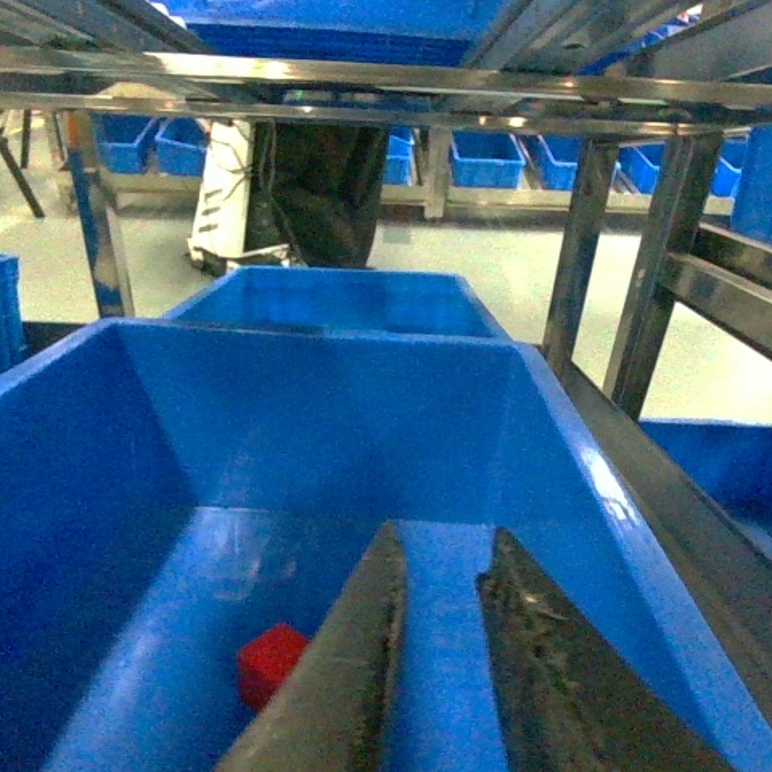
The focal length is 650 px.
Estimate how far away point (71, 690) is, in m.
0.39
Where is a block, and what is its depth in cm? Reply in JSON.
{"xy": [274, 663], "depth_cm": 36.7}
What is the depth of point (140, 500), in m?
0.56
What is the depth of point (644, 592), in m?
0.24
